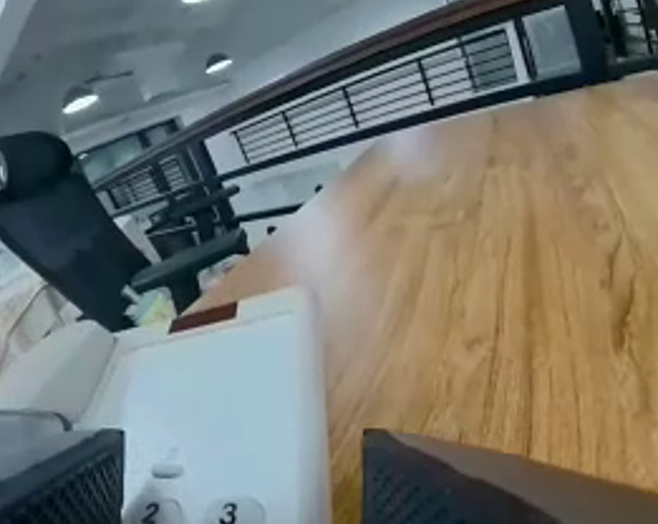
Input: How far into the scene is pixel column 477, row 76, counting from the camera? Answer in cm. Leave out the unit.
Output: 539
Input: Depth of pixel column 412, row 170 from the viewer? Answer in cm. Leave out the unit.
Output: 53
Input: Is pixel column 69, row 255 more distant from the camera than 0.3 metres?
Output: Yes
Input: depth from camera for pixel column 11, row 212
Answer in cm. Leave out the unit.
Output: 64
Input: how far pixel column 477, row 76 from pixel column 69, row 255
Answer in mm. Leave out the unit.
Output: 6103
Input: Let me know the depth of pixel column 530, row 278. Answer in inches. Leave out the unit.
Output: 9
